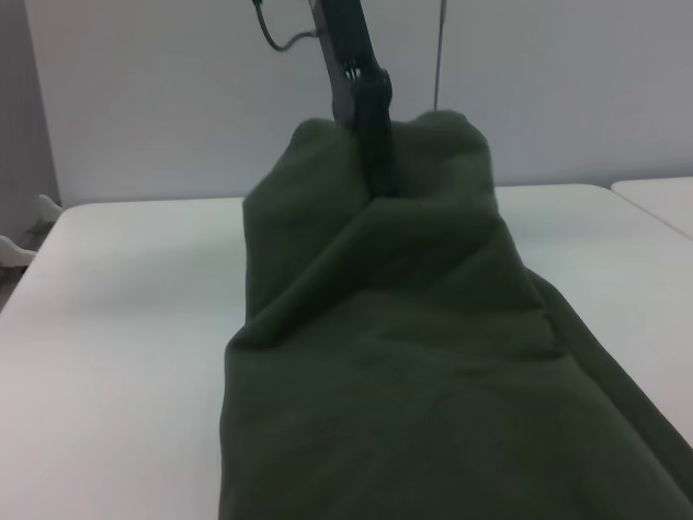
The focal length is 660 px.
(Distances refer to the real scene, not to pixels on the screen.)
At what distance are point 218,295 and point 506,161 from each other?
41.8cm

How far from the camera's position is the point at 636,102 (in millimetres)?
787

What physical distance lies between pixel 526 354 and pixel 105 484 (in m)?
0.252

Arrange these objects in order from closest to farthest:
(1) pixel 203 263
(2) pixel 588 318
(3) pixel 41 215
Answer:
(2) pixel 588 318 → (1) pixel 203 263 → (3) pixel 41 215

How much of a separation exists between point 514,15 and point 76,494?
2.058 feet

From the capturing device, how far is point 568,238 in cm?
64.0

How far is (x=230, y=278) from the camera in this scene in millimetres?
557

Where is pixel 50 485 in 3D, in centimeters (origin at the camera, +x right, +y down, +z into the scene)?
(-14.8, 11.3, 33.8)

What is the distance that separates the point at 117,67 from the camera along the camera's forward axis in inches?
26.55

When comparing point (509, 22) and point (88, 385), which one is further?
point (509, 22)

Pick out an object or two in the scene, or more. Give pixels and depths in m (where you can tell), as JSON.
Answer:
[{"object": "tabletop", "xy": [115, 315], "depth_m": 0.497}, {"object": "shirt", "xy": [433, 370]}]

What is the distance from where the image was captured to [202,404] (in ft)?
1.310

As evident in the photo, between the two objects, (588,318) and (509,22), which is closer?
(588,318)

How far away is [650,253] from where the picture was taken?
23.88 inches

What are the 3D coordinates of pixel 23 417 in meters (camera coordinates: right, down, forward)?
(-0.185, 0.090, 0.386)

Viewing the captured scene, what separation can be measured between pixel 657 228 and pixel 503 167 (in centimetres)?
19.4

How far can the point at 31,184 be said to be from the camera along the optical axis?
81.74 inches

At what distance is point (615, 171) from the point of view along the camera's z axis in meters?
0.820
